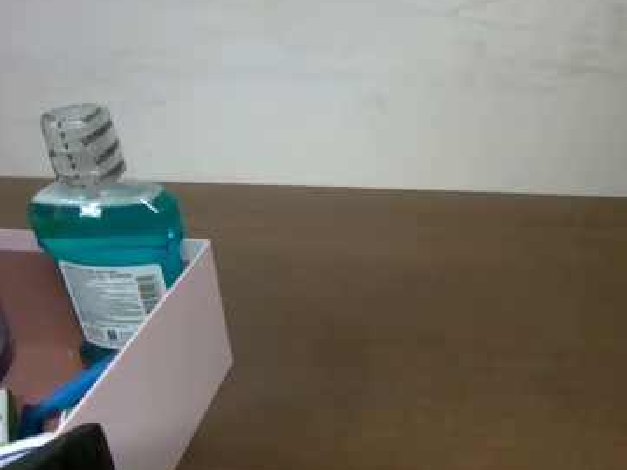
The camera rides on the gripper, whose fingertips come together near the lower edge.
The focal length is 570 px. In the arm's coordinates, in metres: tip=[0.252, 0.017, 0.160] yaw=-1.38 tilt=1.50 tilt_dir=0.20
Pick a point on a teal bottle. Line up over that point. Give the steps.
Teal bottle: at (107, 224)
Going straight down, the gripper lands: below the image
Offset right in the image ≈ -0.140 m
Offset up in the image ≈ 0.184 m
Image right, in the arm's axes = (cos(yaw), sin(yaw)) = (cos(-1.38), sin(-1.38)) = (0.190, -0.982)
Image up, in the arm's axes = (-sin(yaw), cos(yaw)) = (0.982, 0.190)
Move = offset right × image right + offset up × image up = -0.140 × (0.190, -0.982) + 0.184 × (0.982, 0.190) = (0.154, 0.172) m
New position = tip + move = (0.252, 0.017) + (0.154, 0.172) = (0.406, 0.189) m
Distance to move = √(0.154² + 0.172²) = 0.231 m
Lined up already (within 0.02 m)? 0.231 ≥ 0.02, so no
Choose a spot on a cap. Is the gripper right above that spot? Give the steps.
Cap: at (81, 137)
Going straight down, the gripper lands: below the image
Offset right in the image ≈ -0.145 m
Offset up in the image ≈ 0.191 m
Image right, in the arm's axes = (cos(yaw), sin(yaw)) = (cos(-1.38), sin(-1.38)) = (0.190, -0.982)
Image up, in the arm's axes = (-sin(yaw), cos(yaw)) = (0.982, 0.190)
Move = offset right × image right + offset up × image up = -0.145 × (0.190, -0.982) + 0.191 × (0.982, 0.190) = (0.160, 0.179) m
New position = tip + move = (0.252, 0.017) + (0.160, 0.179) = (0.412, 0.196) m
Distance to move = √(0.160² + 0.179²) = 0.240 m
Lined up (within 0.02 m)? 0.240 ≥ 0.02, so no
